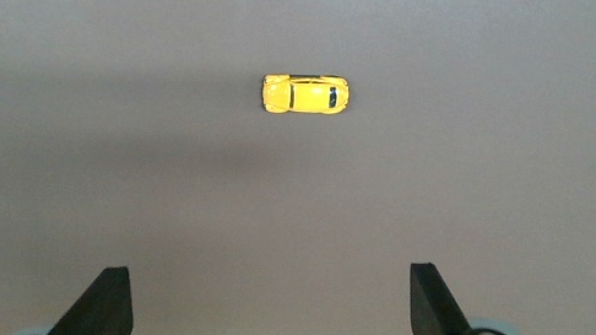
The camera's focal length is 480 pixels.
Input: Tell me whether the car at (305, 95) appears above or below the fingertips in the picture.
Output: Above.
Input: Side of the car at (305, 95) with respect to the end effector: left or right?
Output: Right.
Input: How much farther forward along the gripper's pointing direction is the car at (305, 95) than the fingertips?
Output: 41.1cm.
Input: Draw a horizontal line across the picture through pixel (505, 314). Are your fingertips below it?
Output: No.
